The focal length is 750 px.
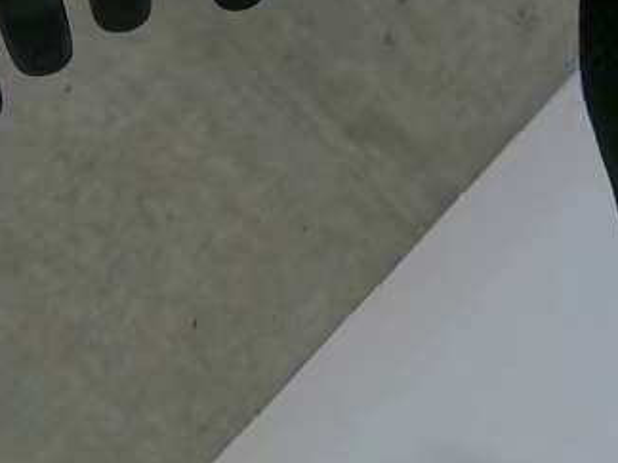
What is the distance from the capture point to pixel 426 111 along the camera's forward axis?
0.71 m

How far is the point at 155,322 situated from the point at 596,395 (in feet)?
1.33

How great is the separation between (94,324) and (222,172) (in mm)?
174

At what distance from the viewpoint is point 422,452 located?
1.347 feet

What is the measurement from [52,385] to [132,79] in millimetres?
274

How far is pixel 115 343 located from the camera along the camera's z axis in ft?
2.10

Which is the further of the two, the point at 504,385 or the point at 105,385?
the point at 105,385

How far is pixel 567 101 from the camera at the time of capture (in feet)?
2.28

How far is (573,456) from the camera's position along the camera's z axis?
1.056 ft

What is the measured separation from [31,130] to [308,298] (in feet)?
0.92

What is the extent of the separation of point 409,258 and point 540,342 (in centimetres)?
28.7

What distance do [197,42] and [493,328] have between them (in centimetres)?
36.3

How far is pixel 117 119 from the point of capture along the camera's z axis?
640mm

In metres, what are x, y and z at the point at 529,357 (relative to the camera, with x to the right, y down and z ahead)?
(0.118, 0.068, 0.407)

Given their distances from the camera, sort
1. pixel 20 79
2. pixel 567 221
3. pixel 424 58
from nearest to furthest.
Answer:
pixel 567 221 → pixel 20 79 → pixel 424 58

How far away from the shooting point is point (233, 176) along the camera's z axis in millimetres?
667

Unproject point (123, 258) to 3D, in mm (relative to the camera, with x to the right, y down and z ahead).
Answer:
(-162, 24, 642)

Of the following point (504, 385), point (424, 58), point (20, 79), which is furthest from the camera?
point (424, 58)

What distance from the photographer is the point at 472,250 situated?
23.20 inches

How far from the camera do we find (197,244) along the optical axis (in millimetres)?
659

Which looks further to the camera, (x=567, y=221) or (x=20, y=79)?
(x=20, y=79)

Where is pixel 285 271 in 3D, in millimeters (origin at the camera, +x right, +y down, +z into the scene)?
(-22, 37, 680)
